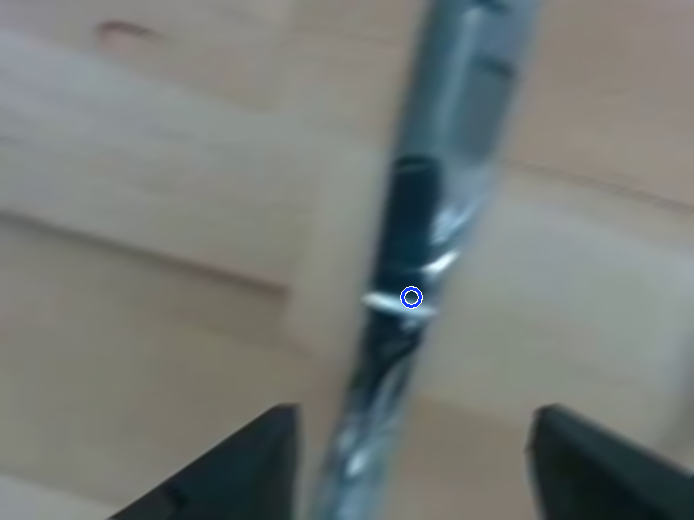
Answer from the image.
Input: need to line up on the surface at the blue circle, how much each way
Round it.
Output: 0.00 meters left and 0.02 meters up
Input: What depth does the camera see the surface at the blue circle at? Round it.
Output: 0.13 meters
